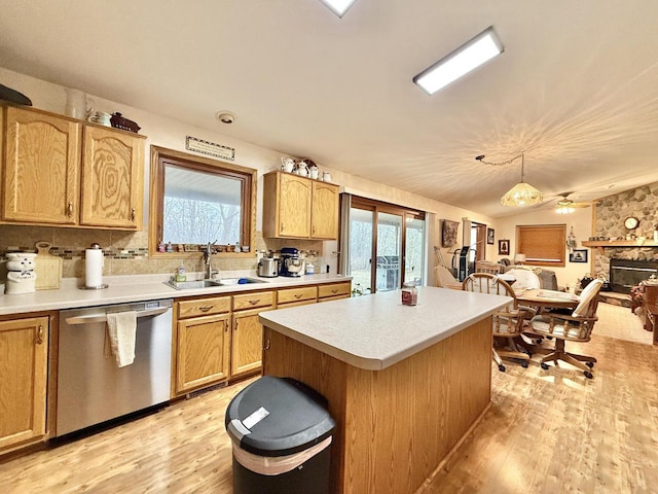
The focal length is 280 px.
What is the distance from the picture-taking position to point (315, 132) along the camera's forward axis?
9.15 ft

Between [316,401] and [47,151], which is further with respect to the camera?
[47,151]

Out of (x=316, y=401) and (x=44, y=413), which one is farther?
(x=44, y=413)

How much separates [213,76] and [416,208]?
4.04m

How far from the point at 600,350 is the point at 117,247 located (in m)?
5.31

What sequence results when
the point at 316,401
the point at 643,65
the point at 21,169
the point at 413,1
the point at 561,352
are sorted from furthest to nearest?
1. the point at 561,352
2. the point at 643,65
3. the point at 21,169
4. the point at 413,1
5. the point at 316,401

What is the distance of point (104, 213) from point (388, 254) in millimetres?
3755

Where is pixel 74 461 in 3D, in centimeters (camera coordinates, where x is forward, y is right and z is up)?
(153, -140, -118)

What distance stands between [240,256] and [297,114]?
151 centimetres

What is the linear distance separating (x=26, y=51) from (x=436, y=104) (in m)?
2.82

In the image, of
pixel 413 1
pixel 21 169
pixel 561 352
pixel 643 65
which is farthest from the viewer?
pixel 561 352

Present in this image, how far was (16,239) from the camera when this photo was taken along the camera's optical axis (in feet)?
6.14

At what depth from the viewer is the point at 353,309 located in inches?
63.0

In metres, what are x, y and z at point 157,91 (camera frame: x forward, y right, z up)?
(2.07, -1.27, 1.16)

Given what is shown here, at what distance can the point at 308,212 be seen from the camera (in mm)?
3197

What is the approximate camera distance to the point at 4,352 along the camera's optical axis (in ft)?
4.75

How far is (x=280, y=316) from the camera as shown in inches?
54.3

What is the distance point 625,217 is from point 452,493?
8.69 m

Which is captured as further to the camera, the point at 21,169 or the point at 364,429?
the point at 21,169

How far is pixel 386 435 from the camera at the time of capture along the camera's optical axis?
116cm

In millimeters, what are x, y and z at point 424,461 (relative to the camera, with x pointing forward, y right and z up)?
(1407, 479, -1081)

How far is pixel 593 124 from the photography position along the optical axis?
286cm

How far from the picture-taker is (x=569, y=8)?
4.98 ft
